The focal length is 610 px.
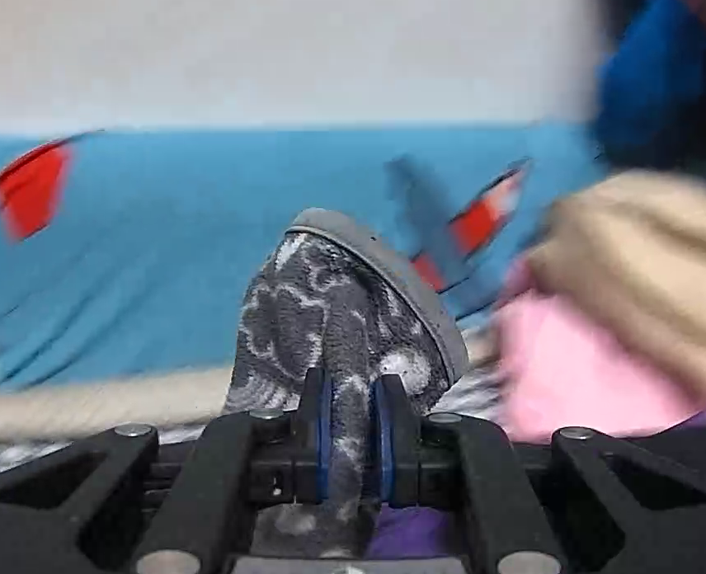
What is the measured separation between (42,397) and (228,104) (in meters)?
0.261

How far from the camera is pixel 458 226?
47.4 cm

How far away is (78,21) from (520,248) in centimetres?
39.3

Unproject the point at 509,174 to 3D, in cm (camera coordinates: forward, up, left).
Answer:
(48.8, 9.1, -12.8)

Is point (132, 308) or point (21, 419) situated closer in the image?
point (21, 419)

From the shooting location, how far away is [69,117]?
415 millimetres

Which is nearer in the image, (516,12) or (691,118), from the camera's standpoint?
(691,118)

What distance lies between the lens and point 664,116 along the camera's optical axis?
1.530 feet

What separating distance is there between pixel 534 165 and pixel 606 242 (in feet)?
0.418

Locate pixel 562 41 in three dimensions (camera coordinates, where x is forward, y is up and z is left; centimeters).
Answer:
(56.0, 24.4, -21.3)

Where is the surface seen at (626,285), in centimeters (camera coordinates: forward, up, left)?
(38.2, -0.1, -18.2)

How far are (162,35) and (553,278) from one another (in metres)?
0.344

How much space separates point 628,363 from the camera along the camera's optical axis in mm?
379

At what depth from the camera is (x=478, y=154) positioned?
1.570ft

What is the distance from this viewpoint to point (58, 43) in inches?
15.46

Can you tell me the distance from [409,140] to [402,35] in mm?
111

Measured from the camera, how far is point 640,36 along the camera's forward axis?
462 mm

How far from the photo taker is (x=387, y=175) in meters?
0.447

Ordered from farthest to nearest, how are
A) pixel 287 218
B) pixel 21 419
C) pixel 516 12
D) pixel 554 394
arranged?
pixel 516 12
pixel 287 218
pixel 554 394
pixel 21 419

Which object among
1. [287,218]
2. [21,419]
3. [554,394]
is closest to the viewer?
[21,419]

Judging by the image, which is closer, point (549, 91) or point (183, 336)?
point (183, 336)

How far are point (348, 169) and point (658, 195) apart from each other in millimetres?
223

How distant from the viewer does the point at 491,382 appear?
426 mm
